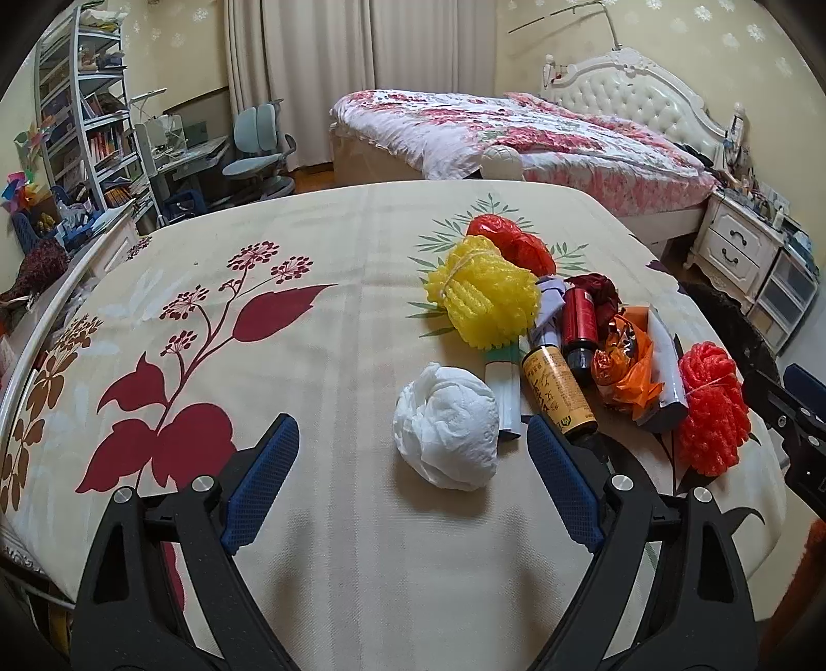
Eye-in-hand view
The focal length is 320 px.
Determine the physical width of the crumpled white tissue at (447, 426). 44 mm
Find the depth of the orange wrapper at (628, 364). 137 mm
Which is further off, the orange bottle at (558, 389) or the red can at (580, 322)? the red can
Any idea how far the cream floral table at (320, 320) is from the crumpled white tissue at (447, 426)? 130 mm
